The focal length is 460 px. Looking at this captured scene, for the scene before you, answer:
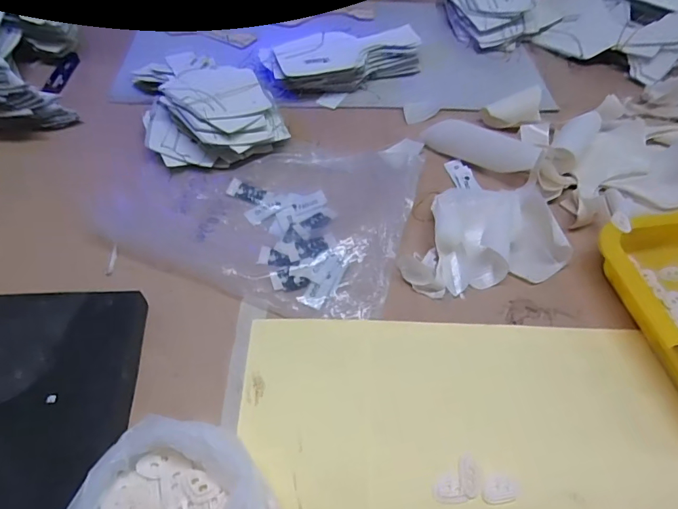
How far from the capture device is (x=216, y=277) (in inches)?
16.08

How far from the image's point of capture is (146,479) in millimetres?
286

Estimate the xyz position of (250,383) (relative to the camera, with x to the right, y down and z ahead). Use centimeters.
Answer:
(-6.9, 9.9, 35.4)

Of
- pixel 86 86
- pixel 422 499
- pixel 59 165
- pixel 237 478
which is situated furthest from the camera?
pixel 86 86

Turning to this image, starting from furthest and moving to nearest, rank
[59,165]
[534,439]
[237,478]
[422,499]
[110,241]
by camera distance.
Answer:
[59,165], [110,241], [534,439], [422,499], [237,478]

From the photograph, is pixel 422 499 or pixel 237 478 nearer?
pixel 237 478

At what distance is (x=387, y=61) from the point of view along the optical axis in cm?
60.6

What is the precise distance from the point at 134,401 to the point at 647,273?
1.487 ft

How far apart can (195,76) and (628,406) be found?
53.6cm

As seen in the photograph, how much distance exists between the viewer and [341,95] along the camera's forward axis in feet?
1.904

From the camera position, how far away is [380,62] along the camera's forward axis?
0.604 meters

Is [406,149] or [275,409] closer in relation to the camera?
[275,409]

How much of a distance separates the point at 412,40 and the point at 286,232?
36.1 cm

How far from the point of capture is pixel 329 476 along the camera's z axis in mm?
313

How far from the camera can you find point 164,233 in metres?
0.433

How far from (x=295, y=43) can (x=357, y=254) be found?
0.339 m

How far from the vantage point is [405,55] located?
0.612 meters

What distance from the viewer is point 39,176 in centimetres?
46.1

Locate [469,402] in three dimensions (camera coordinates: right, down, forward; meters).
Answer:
(0.100, 0.113, 0.350)

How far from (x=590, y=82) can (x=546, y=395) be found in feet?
1.603

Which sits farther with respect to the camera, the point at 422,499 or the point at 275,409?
the point at 275,409

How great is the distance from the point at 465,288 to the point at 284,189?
205mm

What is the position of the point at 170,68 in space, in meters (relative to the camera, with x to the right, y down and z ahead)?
(-0.205, -0.227, 0.558)
